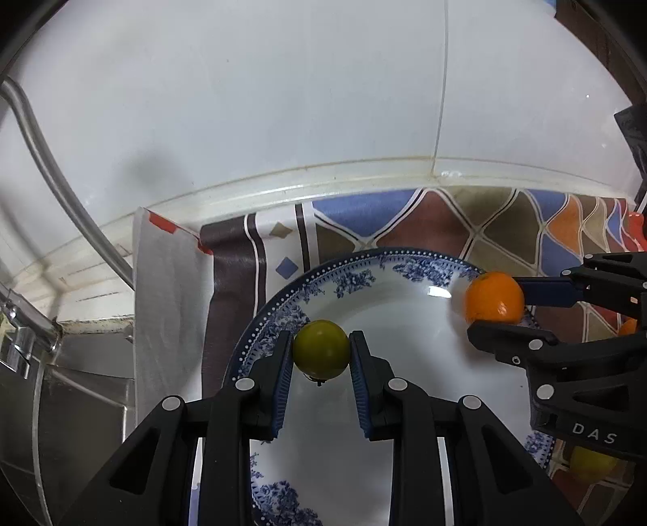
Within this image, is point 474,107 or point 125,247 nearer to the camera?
point 474,107

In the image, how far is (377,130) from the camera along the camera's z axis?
15.7cm

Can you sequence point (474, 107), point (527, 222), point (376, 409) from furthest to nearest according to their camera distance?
point (527, 222) → point (474, 107) → point (376, 409)

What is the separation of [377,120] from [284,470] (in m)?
0.23

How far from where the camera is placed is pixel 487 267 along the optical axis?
0.18m

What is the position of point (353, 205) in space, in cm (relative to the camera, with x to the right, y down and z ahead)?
(2.4, -5.0, 17.3)

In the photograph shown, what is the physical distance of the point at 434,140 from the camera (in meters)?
0.16

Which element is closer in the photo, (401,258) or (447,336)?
(447,336)

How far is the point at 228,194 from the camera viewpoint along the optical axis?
18.2 cm

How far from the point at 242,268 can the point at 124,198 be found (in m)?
0.13

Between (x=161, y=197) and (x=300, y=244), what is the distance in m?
0.13

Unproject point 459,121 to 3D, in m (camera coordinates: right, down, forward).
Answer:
(0.111, -0.123, 0.148)

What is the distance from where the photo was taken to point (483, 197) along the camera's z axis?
175 mm

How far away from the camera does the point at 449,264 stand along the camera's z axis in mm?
167

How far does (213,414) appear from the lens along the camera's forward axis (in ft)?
0.20

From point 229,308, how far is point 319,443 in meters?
0.11

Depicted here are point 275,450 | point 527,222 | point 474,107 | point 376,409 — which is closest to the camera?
point 376,409

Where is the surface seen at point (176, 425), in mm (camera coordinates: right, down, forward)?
(-42, 44, 54)

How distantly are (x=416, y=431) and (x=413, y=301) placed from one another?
0.11 meters

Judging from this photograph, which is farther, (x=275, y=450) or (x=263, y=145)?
(x=263, y=145)

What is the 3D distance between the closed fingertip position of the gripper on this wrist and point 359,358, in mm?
39

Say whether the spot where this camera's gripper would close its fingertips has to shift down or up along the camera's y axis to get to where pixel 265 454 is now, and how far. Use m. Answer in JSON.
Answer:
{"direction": "down", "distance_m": 0.061}

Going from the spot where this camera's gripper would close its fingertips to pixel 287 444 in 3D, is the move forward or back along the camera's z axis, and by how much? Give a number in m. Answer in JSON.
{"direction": "back", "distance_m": 0.019}

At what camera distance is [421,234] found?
0.19 metres

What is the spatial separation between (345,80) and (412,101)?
51mm

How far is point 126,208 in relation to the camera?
0.561 ft

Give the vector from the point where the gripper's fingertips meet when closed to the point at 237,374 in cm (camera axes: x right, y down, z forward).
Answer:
(-4.8, 2.3, 0.1)
